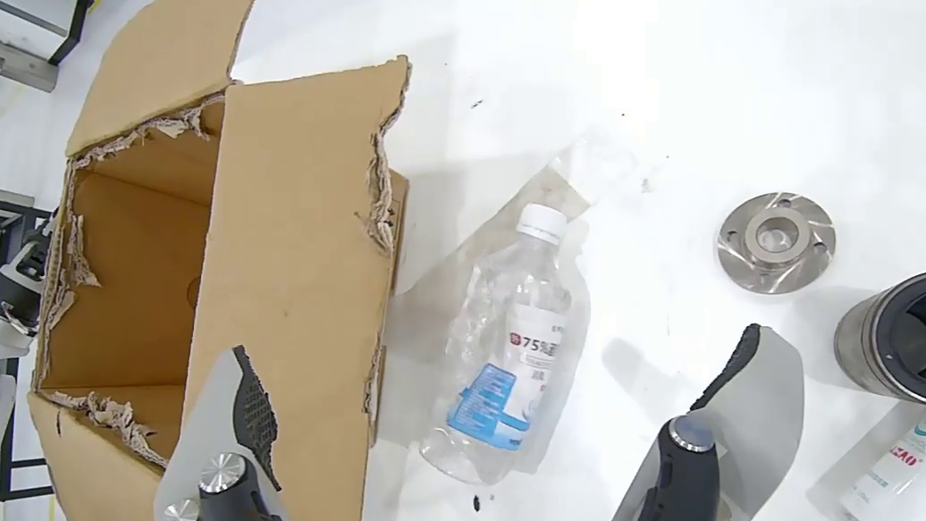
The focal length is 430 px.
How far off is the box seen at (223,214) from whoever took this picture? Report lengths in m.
The box seen at (223,214) sits about 0.239 metres away.
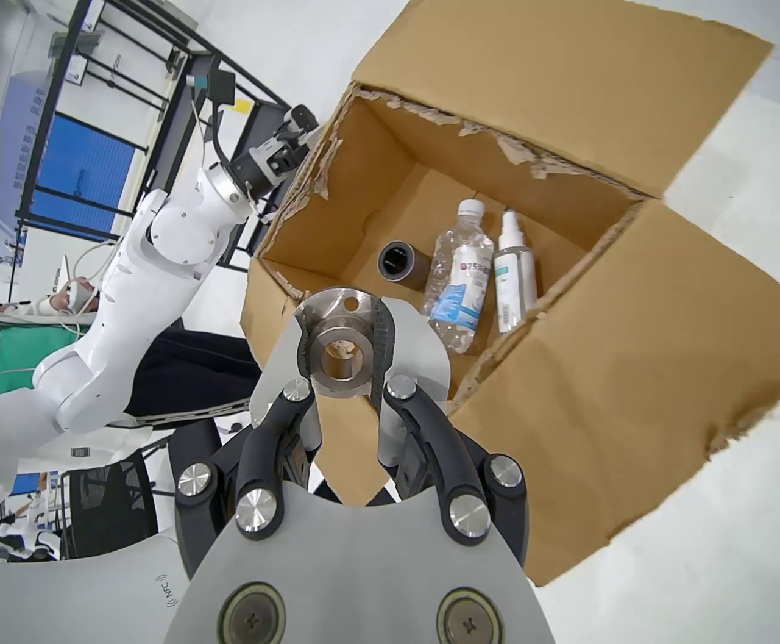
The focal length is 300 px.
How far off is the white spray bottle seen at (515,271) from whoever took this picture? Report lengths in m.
The white spray bottle seen at (515,271) sits about 0.301 metres away.
